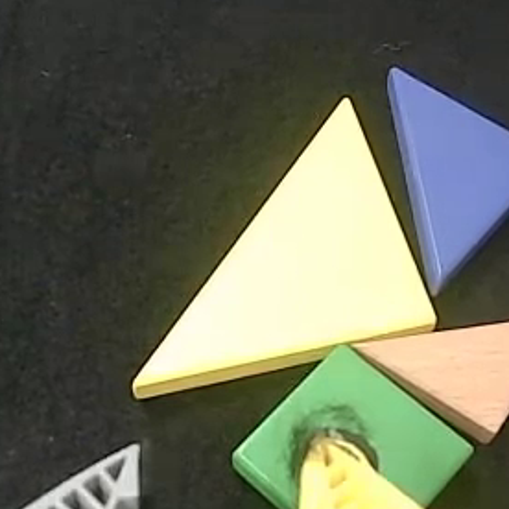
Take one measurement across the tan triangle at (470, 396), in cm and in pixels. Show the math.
Physical size ≈ 2.4 cm
Opposite edges: (461, 329), (476, 439)
Size in the image = sqrt((476 - 461)^2 + (439 - 329)^2) = 111 px
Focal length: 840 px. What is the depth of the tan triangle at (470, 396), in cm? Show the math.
Depth = focal length * physical size / size in the image = 840 * 2.4 / 111 = 18.2 cm
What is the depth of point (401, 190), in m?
0.204
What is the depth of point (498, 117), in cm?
21.6
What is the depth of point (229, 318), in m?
0.184
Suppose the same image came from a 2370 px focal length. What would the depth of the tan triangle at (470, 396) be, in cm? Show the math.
Depth = focal length * physical size / size in the image = 2370 * 2.4 / 111 = 51.2 cm
